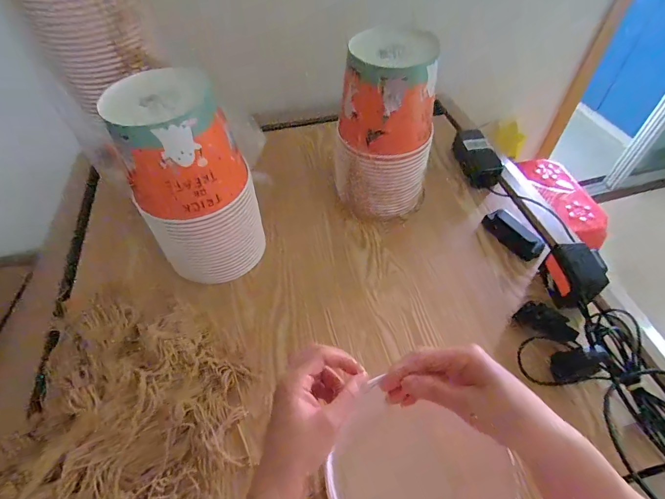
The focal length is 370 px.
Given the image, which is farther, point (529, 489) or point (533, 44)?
point (533, 44)

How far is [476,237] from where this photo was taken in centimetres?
66.0

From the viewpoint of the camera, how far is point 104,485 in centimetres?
38.0

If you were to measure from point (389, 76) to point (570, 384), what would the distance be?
0.479 m

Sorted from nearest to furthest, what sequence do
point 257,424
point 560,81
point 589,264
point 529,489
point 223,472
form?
point 529,489
point 223,472
point 257,424
point 589,264
point 560,81

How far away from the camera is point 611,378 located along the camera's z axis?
47.0 cm

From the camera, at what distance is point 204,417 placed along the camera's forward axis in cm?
44.0

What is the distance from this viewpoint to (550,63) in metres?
1.121

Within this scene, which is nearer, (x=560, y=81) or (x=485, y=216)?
(x=485, y=216)

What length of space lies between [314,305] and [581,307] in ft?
1.272

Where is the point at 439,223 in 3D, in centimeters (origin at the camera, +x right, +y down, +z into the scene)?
(20.0, -4.8, 68.3)

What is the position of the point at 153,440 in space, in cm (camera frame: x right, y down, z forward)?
(-20.3, 21.5, 41.4)

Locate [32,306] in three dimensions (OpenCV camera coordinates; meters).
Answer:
(-0.424, 0.080, 0.517)

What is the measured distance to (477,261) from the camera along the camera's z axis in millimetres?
628

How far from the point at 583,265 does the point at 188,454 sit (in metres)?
0.578

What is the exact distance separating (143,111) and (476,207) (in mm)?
569

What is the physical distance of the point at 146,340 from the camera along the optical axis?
18.98 inches

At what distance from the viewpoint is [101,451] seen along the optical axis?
0.390m

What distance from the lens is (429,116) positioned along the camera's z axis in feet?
1.829

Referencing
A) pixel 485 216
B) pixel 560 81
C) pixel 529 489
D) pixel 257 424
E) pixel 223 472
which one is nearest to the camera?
pixel 529 489

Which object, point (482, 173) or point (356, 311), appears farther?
point (482, 173)

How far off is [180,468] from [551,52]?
4.527 feet

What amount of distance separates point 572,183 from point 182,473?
107.1cm
